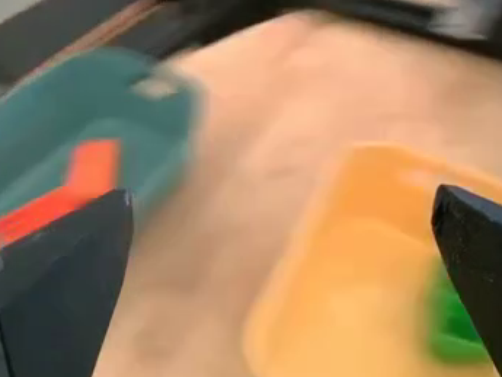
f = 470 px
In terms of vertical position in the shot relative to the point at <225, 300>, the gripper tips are further up.
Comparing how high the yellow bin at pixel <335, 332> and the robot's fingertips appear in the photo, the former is lower.
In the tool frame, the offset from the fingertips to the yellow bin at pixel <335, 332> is 2.2 inches right, 7.6 inches down and 6.4 inches forward.
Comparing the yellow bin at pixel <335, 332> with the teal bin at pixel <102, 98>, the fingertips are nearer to the yellow bin.
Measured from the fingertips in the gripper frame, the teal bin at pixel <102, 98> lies 5.8 inches left, 3.0 inches down and 13.7 inches forward.
